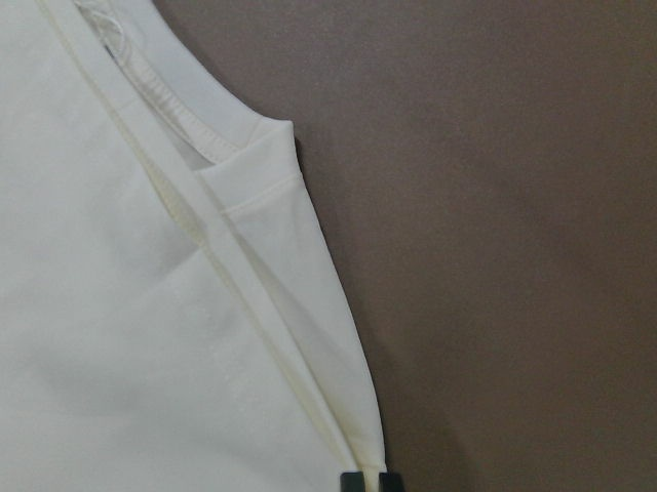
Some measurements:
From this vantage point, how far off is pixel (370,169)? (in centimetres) roughly 19.3 centimetres
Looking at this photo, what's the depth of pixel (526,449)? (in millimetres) roughly 172 millimetres
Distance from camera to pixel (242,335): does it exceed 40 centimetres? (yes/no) no
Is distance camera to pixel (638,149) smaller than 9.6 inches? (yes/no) yes
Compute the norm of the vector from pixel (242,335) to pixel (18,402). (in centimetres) roughly 10.7 centimetres
